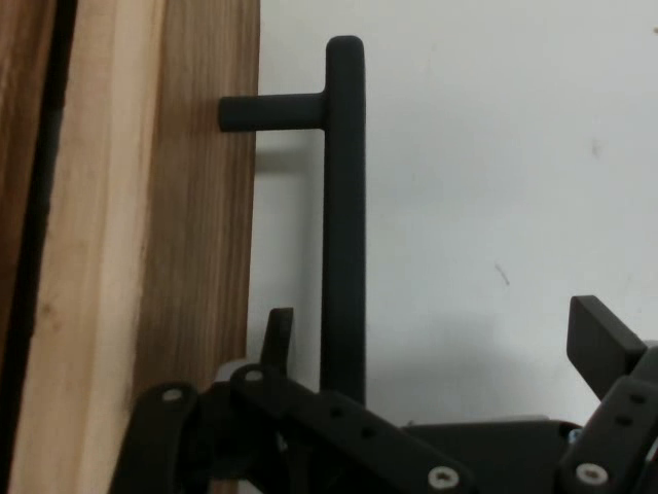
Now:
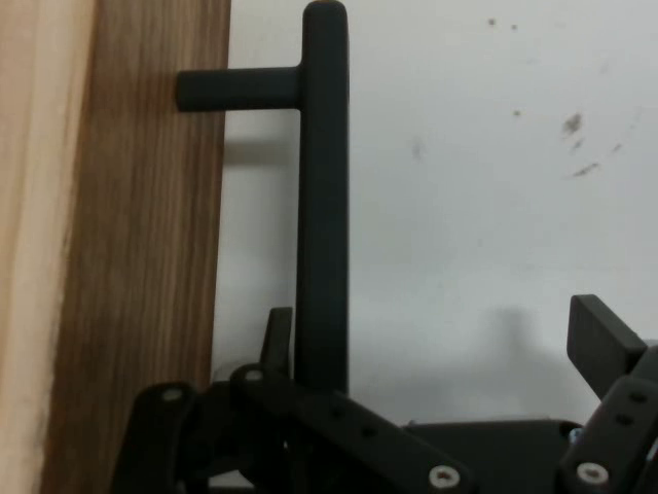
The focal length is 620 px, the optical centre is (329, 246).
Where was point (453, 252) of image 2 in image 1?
[641, 250]
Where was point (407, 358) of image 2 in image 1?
hidden
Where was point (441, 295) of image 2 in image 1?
[632, 290]
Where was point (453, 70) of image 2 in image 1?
[629, 79]
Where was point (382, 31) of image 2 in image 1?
[557, 42]
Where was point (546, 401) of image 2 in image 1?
out of view
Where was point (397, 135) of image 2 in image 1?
[578, 140]
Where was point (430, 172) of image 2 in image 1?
[612, 175]
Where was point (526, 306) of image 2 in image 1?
out of view
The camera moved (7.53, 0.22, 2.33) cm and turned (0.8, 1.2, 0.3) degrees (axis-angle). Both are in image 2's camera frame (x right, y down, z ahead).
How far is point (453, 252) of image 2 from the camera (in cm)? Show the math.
In image 1: (641, 250)
Lens distortion: small
Corrected for the turn = (641, 250) rotated by (-0.8, -1.2, -0.3) degrees = (625, 257)
Shift in x = 625 - 453 = 172 px
Pixels from centre = 625 - 329 = 296 px
Depth = (focal length × move right - pixels from centre × move ahead) / shift = (620 × 7.53 - 296 × 2.33) / 172 = (4668.6 - 689.68) / 172 = 3978.92 / 172 = 23.1 cm
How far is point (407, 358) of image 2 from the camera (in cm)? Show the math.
In image 1: hidden, so can't triangulate
Estimated depth ≈ 22.7 cm
